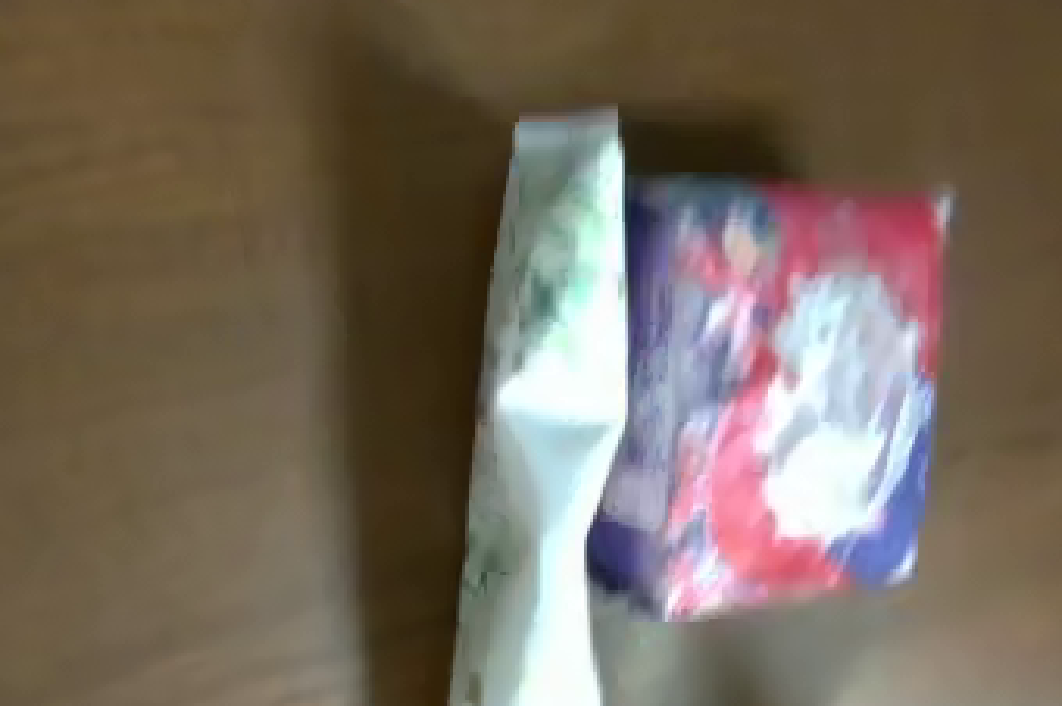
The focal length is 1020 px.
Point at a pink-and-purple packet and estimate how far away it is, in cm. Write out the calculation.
Location: (763, 507)
Edges: (750, 604), (783, 190)
Apparent span = √((783 − 750)² + (604 − 190)²) = 415 px
True span ≈ 12.8 cm
Distance from the camera = focal length × true span ÷ apparent span = 1020 × 12.8 ÷ 415 = 31.5 cm
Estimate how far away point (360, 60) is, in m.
0.30
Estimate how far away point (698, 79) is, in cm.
35.0
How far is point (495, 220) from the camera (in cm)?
32.4
